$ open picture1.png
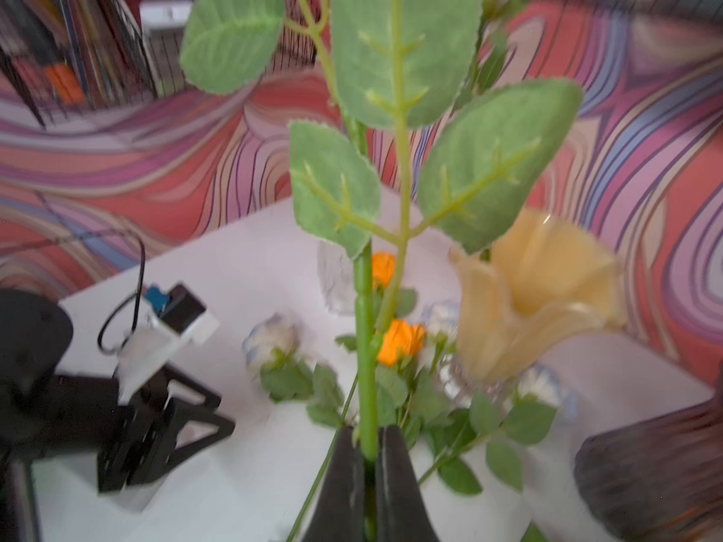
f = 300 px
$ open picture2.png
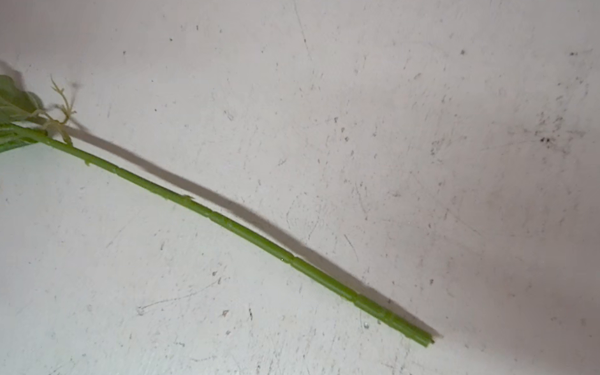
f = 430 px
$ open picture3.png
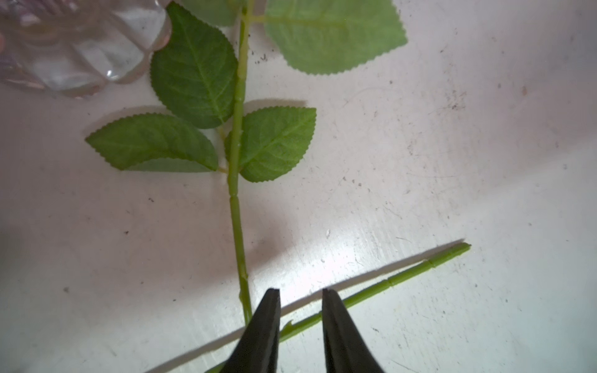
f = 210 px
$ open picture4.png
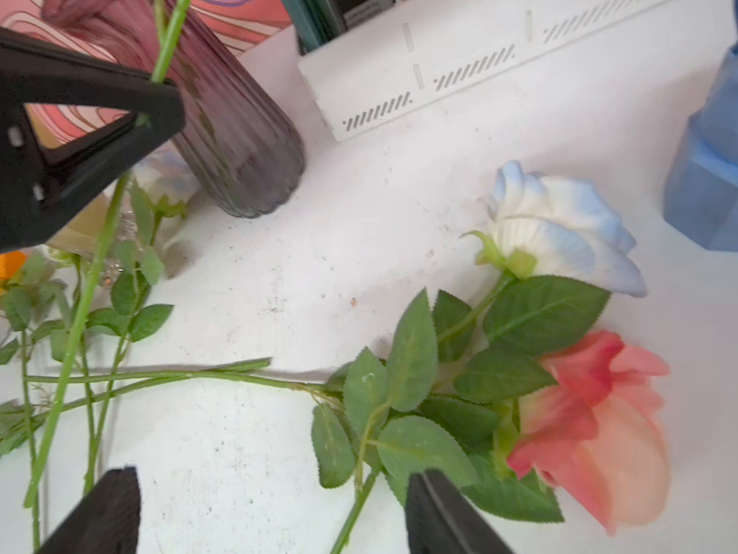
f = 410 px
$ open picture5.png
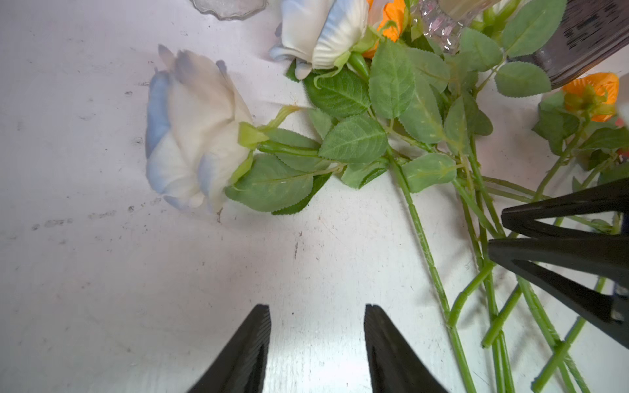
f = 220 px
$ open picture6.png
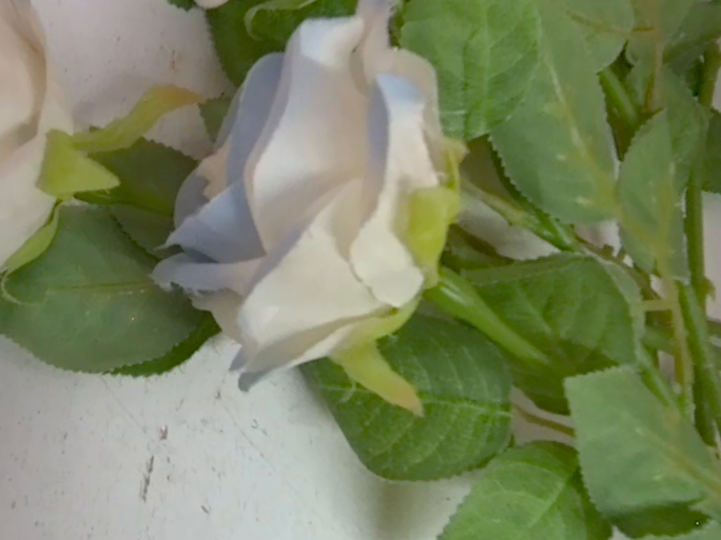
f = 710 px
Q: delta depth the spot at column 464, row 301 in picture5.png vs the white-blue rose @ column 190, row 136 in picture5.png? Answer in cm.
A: 7.9 cm
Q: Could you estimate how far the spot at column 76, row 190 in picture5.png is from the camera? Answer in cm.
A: 12.0 cm
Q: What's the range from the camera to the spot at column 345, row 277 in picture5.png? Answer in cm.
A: 16.0 cm
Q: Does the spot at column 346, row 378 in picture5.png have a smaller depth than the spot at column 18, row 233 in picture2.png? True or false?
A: true
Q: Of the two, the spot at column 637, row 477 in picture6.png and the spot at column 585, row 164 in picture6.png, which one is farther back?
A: the spot at column 585, row 164 in picture6.png
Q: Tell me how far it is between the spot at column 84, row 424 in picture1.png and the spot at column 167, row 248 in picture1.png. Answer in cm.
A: 46.8 cm
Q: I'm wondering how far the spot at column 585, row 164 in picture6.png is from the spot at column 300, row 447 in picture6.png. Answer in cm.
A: 10.1 cm
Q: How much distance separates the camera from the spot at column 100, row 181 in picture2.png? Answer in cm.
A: 27.5 cm
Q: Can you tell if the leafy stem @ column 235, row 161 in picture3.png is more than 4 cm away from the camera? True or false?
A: true
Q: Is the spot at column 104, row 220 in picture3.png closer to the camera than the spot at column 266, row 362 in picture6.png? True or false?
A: true
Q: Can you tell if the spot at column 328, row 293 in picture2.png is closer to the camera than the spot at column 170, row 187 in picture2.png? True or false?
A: true
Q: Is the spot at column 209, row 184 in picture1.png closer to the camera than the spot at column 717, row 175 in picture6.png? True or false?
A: false
